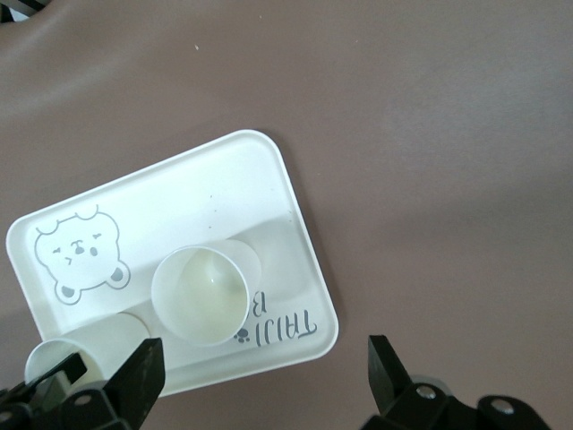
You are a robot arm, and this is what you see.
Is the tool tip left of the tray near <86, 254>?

No.

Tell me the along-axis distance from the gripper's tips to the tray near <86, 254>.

20.0 centimetres.

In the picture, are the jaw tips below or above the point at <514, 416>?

Above.

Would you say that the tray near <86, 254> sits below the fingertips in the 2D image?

No.

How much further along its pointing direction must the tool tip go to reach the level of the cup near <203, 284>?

17.8 centimetres.

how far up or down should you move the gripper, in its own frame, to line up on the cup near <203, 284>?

2.8 centimetres down.

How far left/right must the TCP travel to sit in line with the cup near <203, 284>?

7.2 centimetres left.

